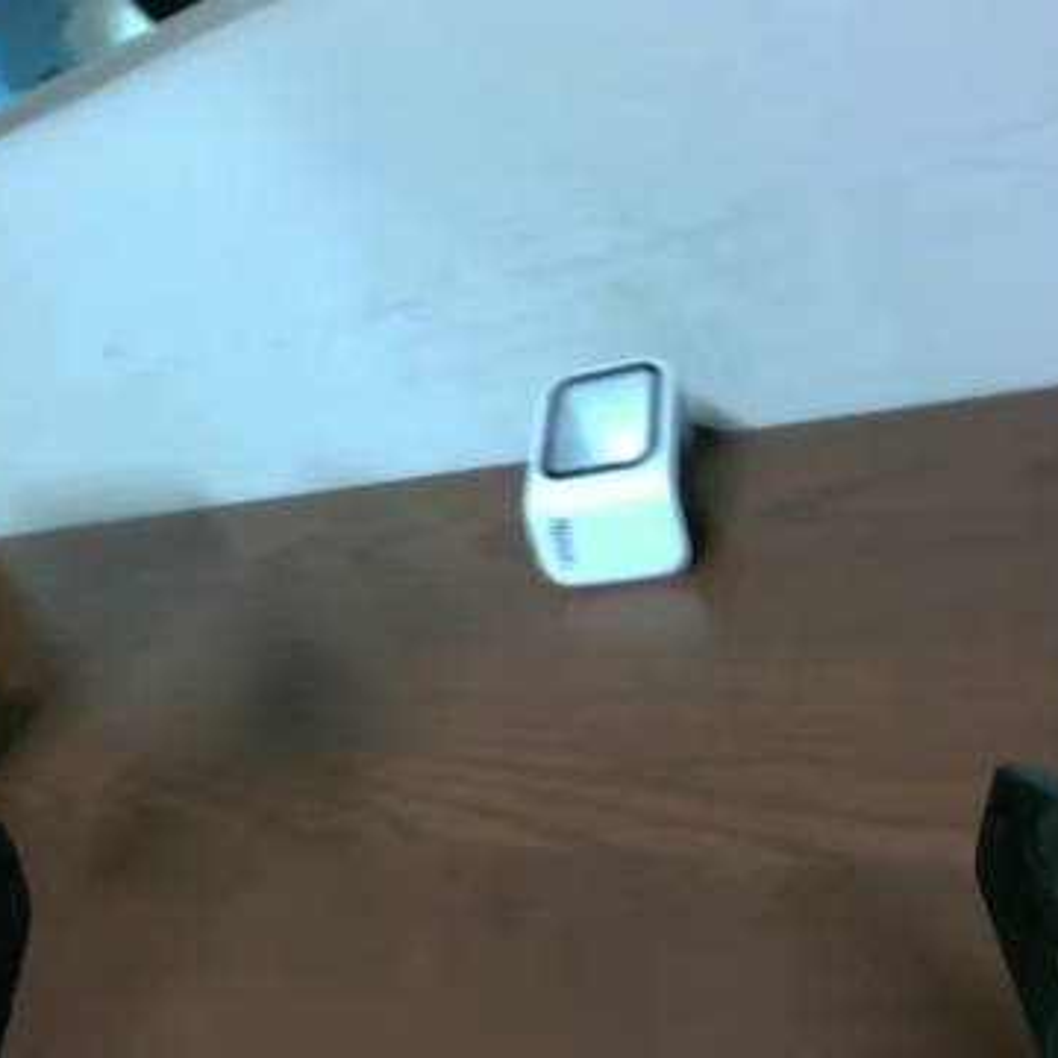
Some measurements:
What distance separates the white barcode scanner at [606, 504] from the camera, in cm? 50.7 centimeters
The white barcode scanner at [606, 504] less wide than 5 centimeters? no
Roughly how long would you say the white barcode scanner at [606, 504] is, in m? 0.129 meters
